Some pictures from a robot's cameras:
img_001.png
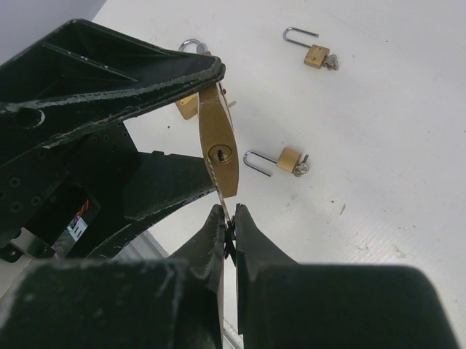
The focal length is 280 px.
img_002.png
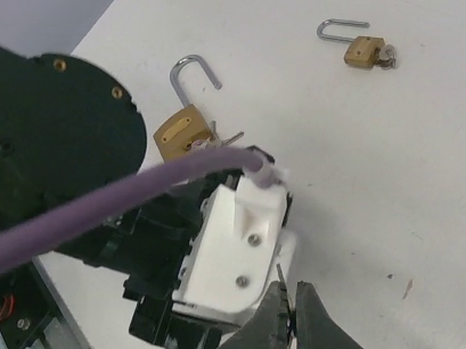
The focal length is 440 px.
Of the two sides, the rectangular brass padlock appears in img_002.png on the right.
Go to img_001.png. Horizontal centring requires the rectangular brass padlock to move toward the left.
